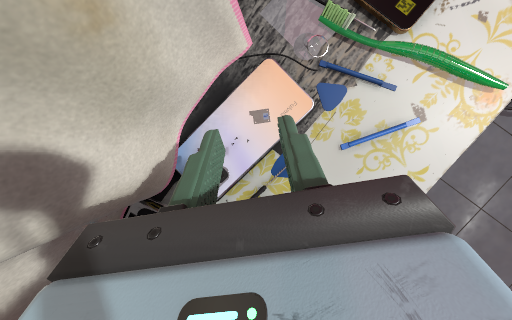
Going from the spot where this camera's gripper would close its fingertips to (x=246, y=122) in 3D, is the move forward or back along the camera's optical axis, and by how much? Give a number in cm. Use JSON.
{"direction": "forward", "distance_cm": 7.2}

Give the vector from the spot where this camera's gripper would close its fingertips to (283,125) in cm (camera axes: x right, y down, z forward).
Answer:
(2.2, -0.3, -2.0)

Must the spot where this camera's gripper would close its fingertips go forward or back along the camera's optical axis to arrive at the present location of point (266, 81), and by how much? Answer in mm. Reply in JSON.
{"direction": "forward", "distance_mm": 67}

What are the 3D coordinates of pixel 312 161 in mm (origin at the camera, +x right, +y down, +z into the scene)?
(26, 1, 96)

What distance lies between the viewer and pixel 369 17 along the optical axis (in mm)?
213

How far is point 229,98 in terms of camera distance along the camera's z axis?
0.733 ft

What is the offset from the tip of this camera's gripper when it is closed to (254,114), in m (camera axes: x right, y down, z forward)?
(0.003, -0.030, 0.070)

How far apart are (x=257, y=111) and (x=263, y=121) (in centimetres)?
1.3

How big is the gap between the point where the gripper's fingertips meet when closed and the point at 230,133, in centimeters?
7.8

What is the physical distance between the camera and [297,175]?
9.2 centimetres

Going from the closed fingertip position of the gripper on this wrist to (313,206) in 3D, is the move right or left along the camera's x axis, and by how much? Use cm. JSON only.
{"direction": "right", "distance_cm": 2.1}

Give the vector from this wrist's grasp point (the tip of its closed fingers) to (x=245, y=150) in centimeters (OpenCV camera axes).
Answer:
(-0.7, 0.8, 7.3)

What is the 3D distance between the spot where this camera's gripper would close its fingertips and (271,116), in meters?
0.077

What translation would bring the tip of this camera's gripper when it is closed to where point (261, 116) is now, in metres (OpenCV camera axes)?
(0.010, -0.028, 0.069)

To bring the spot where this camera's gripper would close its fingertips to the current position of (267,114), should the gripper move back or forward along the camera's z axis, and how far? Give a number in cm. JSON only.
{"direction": "forward", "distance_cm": 6.8}

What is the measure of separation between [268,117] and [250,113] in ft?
0.066

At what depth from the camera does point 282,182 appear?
23.2cm

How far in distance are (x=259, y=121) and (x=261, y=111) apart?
11 millimetres

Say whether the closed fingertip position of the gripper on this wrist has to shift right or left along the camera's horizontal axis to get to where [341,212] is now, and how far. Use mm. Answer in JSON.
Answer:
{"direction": "right", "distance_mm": 28}

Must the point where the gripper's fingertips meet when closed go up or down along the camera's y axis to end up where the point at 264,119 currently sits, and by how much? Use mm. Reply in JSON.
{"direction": "up", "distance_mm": 25}
